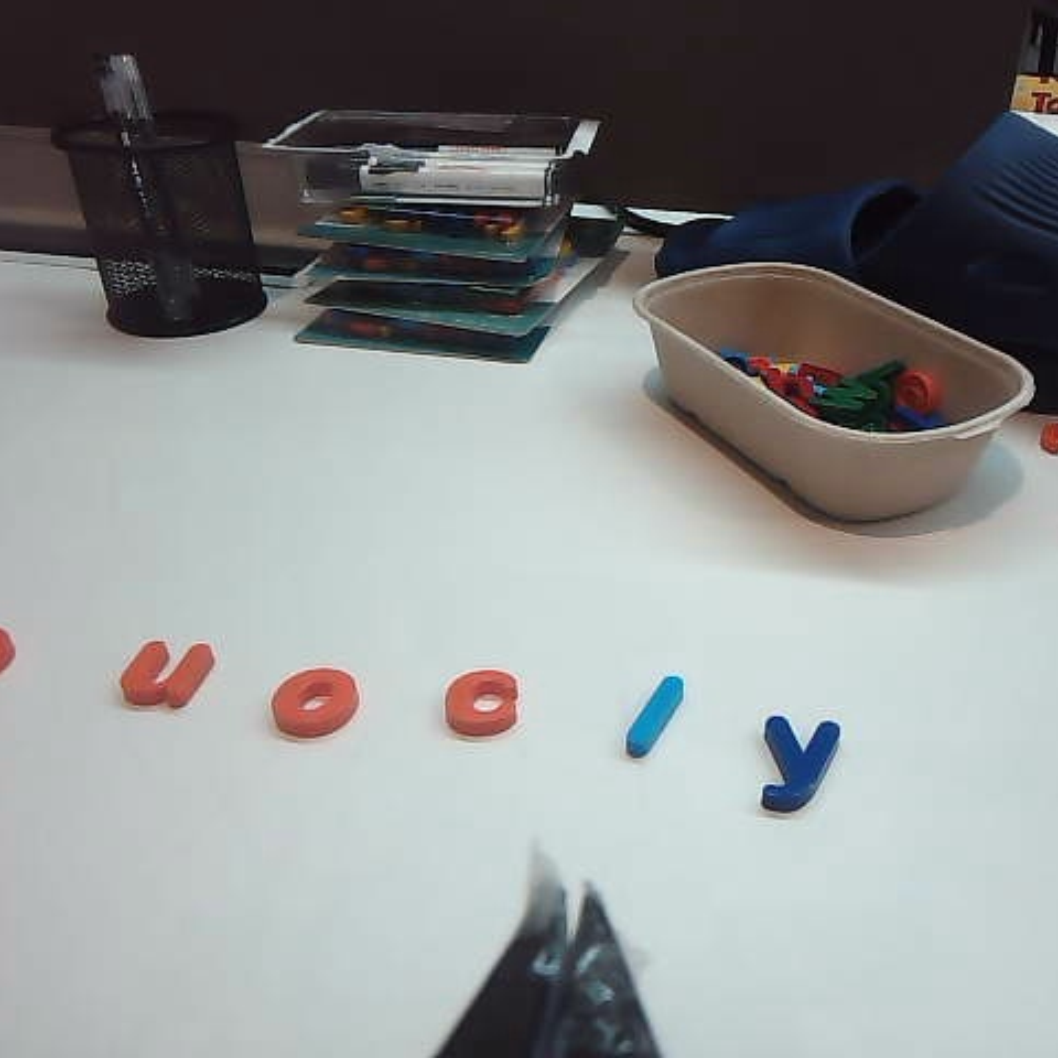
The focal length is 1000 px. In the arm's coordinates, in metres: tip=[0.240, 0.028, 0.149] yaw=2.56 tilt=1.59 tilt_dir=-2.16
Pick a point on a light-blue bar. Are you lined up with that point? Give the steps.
Light-blue bar: pixel (655, 713)
Spot straight below the gripper: below the picture
Error right in the picture ≈ 0.006 m
Error up in the picture ≈ 0.170 m
Picture right, in the arm's axes = (cos(yaw), sin(yaw)) = (cos(2.56), sin(2.56)) = (-0.836, 0.549)
Picture up, in the arm's axes = (-sin(yaw), cos(yaw)) = (-0.549, -0.836)
Move = error right * picture right + error up * picture up = 0.006 * (-0.836, 0.549) + 0.170 * (-0.549, -0.836) = (-0.098, -0.139) m
Goal = tip + move = (0.240, 0.028) + (-0.098, -0.139) = (0.142, -0.111) m
Length of the move = sqrt((-0.098)^2 + (-0.139)^2) = 0.170 m
Lined up (within 0.02 m)? 0.170 >= 0.02, so no
